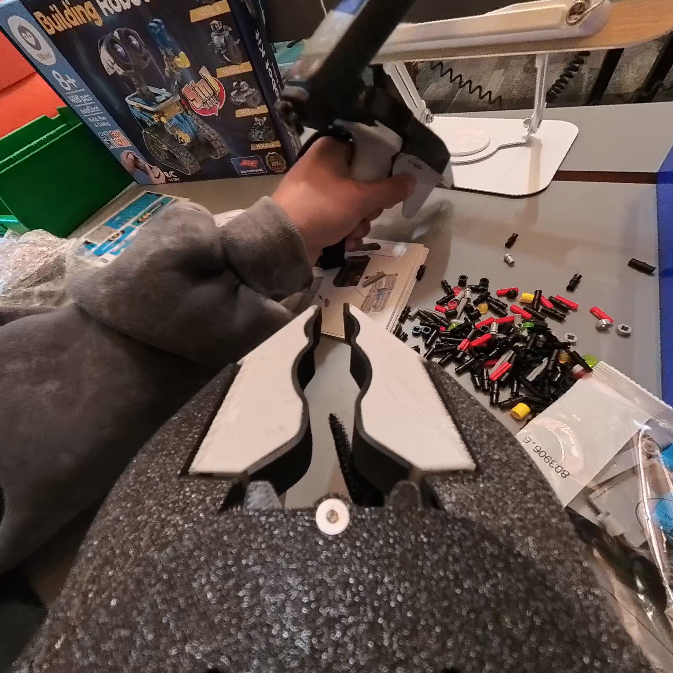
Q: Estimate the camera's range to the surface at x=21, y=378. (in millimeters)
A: 165mm
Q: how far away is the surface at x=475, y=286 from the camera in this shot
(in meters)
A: 0.241m
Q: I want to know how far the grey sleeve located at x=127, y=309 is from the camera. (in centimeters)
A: 17.4cm
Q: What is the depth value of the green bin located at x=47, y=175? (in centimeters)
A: 42.5cm
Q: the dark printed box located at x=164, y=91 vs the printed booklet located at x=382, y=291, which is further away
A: The dark printed box
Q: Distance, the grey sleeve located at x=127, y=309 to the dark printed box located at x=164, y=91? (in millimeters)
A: 372mm
